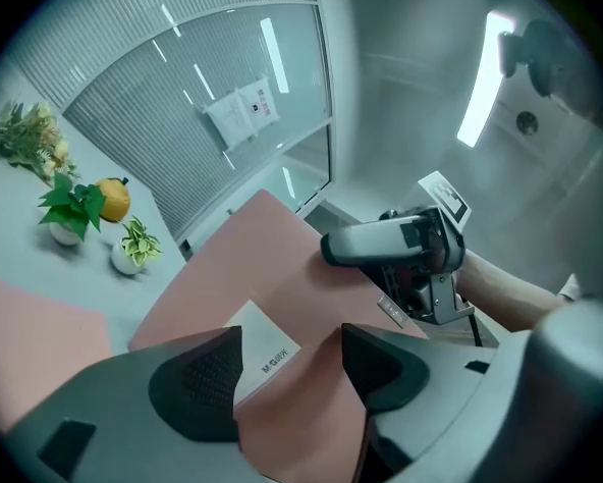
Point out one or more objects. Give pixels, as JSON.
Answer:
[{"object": "white label", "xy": [264, 360]}]

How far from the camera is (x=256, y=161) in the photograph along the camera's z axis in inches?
45.54

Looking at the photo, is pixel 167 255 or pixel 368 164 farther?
pixel 368 164

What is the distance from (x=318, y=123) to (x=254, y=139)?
2.397 ft

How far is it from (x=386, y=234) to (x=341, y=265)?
41 mm

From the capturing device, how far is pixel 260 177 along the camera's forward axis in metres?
2.434

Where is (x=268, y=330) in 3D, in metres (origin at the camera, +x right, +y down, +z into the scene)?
(-0.021, 0.058, 0.089)

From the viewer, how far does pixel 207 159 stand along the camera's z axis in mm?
863

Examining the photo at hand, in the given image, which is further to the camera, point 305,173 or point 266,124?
point 305,173

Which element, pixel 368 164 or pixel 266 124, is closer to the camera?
pixel 266 124

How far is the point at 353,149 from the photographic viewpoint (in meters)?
2.028

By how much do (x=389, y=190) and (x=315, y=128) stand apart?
1553 millimetres

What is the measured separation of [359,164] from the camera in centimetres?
240.1

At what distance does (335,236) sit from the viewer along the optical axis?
0.347 ft

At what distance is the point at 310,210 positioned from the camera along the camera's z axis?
7.135 ft

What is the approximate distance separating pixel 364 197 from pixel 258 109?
185.9cm

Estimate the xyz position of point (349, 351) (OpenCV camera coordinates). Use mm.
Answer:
(29, 62, 74)

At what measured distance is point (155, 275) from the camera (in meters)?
0.232
